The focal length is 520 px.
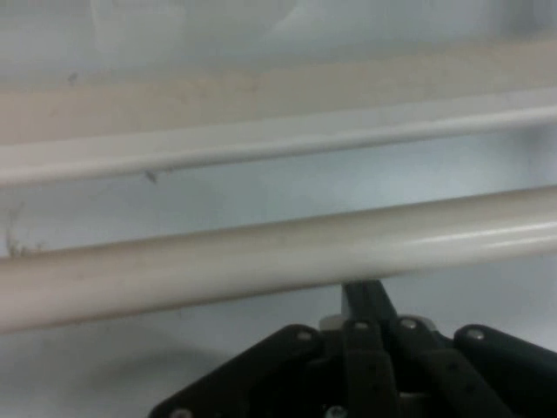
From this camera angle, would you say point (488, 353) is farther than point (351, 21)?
No

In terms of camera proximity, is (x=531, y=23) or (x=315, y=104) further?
(x=531, y=23)

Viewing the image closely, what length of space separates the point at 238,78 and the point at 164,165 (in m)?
0.03

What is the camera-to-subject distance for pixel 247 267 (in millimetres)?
155

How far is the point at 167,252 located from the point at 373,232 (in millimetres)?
62

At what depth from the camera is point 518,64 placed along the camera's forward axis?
0.14 m

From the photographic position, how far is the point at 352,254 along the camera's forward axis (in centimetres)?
15.7

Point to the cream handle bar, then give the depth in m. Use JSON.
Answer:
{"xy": [278, 256], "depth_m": 0.156}

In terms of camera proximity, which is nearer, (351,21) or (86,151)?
(86,151)

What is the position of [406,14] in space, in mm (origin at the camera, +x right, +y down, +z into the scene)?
(78, -120, 328)

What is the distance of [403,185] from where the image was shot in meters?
0.30

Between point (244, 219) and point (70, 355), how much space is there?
0.11 m

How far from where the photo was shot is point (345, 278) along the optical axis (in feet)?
0.52

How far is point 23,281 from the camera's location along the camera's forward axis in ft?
0.49

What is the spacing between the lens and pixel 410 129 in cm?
13.3

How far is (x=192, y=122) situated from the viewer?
13.4cm

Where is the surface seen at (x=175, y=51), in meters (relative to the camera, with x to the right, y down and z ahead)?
(-0.061, -0.092, 0.311)
